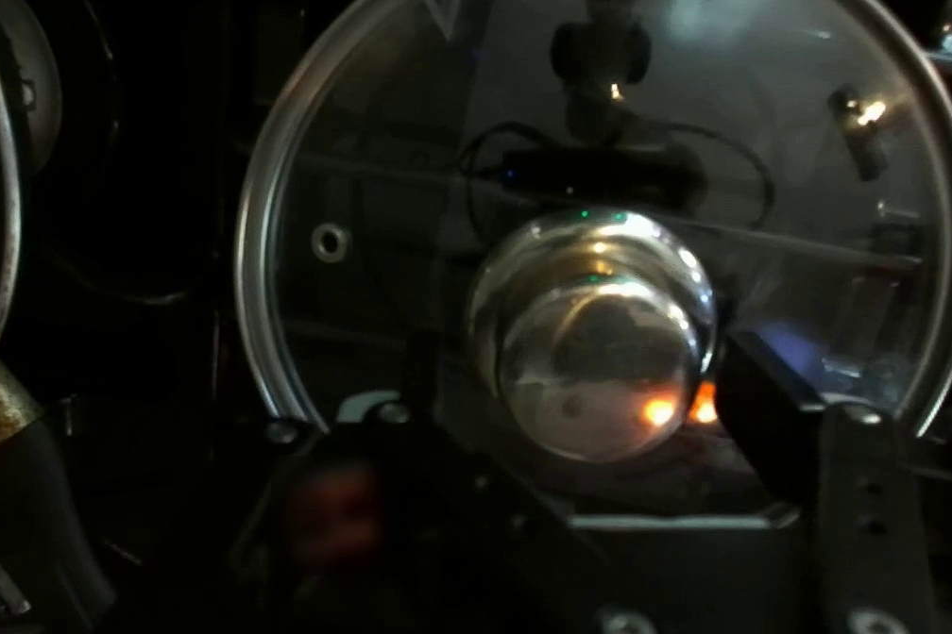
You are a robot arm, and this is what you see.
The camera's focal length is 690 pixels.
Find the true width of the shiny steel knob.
0.058 metres
